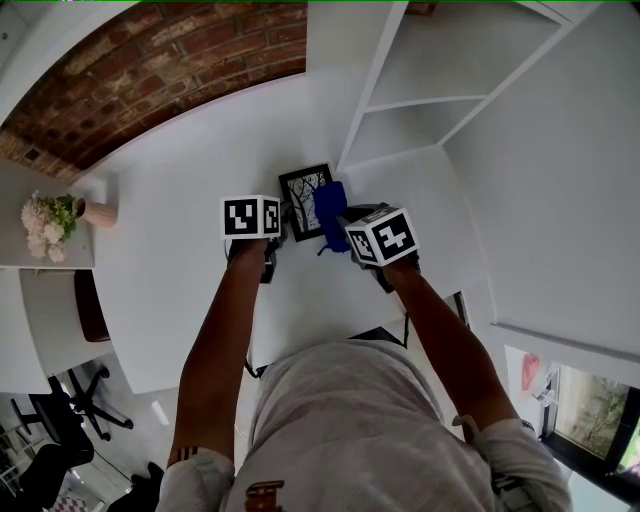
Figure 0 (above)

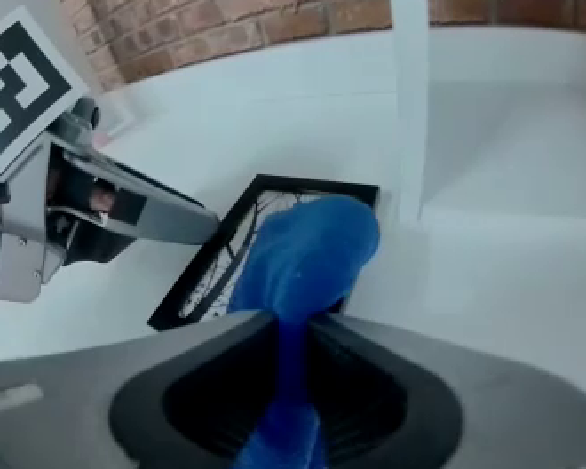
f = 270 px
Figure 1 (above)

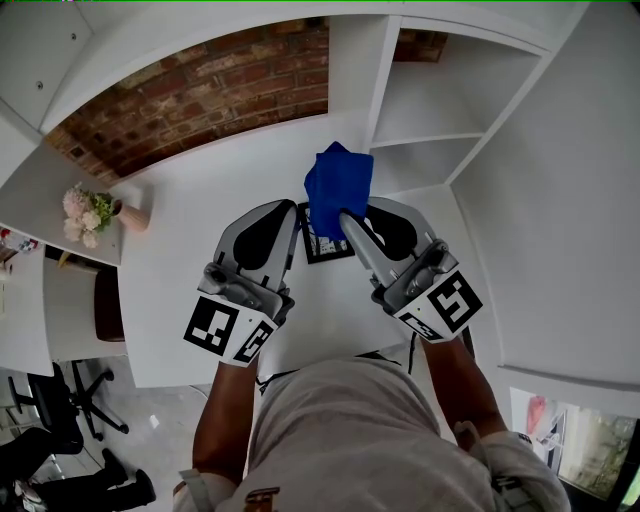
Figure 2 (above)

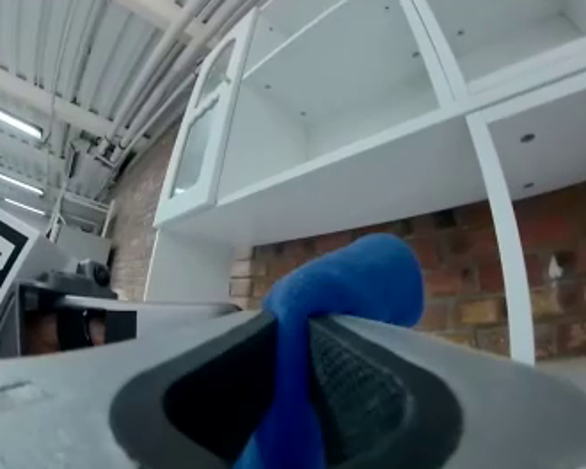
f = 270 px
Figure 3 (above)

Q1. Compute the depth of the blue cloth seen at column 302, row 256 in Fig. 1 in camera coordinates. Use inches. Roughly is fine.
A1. approximately 5 inches

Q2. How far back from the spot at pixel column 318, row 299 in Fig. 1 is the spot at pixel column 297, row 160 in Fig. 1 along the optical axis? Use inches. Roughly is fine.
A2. approximately 6 inches

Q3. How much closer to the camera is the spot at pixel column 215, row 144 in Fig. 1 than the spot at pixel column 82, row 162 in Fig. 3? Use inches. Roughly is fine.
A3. 108 inches

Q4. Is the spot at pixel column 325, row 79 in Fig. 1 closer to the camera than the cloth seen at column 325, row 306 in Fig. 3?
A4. no

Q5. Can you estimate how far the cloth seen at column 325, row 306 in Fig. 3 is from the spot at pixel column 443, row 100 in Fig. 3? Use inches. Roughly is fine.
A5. approximately 9 inches

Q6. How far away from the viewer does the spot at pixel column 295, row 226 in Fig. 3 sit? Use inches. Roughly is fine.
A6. approximately 22 inches

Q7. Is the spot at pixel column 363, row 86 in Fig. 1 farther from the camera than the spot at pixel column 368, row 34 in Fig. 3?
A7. no

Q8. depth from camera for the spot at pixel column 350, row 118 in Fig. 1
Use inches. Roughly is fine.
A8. approximately 11 inches

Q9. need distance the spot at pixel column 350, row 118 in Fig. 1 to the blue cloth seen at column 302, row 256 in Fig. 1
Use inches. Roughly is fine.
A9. approximately 9 inches

